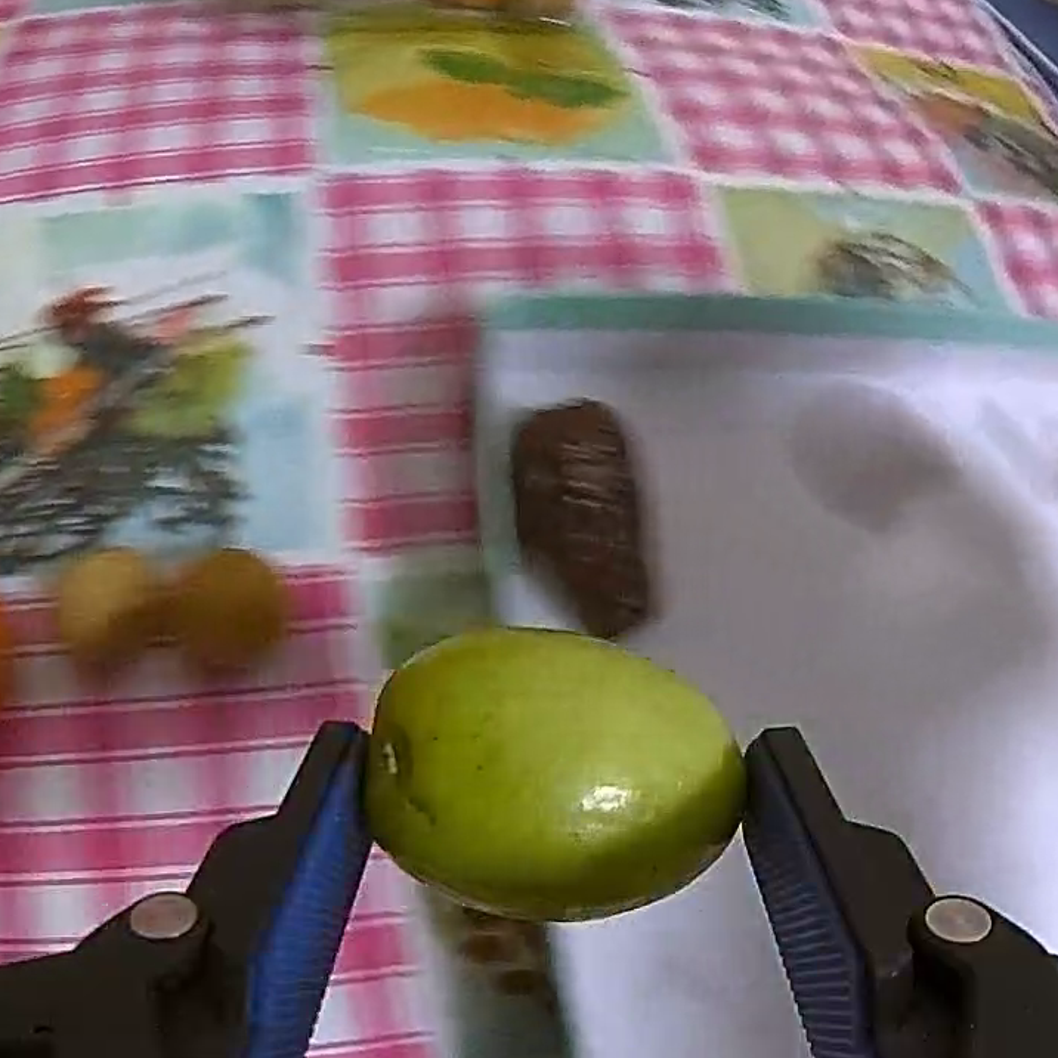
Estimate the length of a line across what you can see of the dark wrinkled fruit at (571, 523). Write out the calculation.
Actual size ≈ 2.8 cm
Edge pixels: (518, 532), (642, 512)
Size in the image = √((642 - 518)² + (532 - 512)²) = 126 px
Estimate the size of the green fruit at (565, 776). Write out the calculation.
Actual size ≈ 4.6 cm
Edge pixels: (370, 757), (742, 794)
Size in the image = √((742 - 370)² + (794 - 757)²) = 374 px
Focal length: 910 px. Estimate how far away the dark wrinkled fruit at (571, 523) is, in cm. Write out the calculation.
Distance from the camera = focal length × actual size / size in the image = 910 × 2.8 / 126 = 20.2 cm
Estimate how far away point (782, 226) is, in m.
0.292
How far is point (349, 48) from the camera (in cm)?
30.0
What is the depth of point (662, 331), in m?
0.243
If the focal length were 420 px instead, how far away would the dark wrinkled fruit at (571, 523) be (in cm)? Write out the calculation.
Distance from the camera = focal length × actual size / size in the image = 420 × 2.8 / 126 = 9.3 cm
